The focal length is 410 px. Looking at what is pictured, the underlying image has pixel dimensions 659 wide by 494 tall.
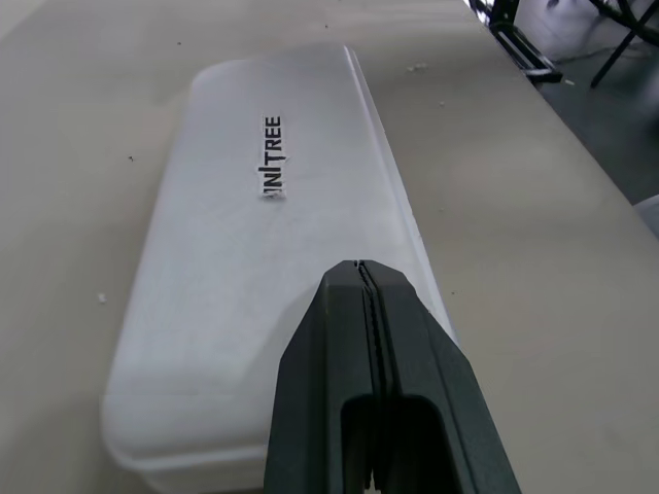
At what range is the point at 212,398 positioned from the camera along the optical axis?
8.6cm

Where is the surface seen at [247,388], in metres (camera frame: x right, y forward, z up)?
(-0.017, 0.087, -0.030)

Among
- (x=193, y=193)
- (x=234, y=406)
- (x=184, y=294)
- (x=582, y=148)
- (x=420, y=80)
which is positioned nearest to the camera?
(x=234, y=406)

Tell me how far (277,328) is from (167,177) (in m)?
0.079

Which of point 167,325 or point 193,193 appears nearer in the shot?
point 167,325

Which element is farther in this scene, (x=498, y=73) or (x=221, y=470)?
(x=498, y=73)

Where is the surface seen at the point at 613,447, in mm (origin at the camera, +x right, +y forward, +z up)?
(71, 100, -49)

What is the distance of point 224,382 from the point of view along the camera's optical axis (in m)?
0.088

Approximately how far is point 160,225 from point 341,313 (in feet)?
0.260

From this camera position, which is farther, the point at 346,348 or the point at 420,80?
the point at 420,80

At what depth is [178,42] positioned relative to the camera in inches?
11.01

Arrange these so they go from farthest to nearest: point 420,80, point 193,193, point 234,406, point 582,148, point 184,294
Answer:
point 420,80 → point 582,148 → point 193,193 → point 184,294 → point 234,406

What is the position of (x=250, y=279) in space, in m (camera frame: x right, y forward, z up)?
(-0.020, 0.107, -0.008)

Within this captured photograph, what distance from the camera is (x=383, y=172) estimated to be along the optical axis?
0.445 ft

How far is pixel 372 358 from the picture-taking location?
64mm

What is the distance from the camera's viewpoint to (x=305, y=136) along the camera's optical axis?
14.5 cm

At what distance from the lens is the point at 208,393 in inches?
3.43

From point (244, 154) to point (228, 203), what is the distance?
0.075ft

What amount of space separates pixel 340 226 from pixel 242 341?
0.043 meters

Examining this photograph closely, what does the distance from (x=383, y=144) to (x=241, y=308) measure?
85mm

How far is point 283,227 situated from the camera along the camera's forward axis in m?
0.118

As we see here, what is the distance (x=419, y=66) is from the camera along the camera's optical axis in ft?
0.800

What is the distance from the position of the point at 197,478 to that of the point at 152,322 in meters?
0.037
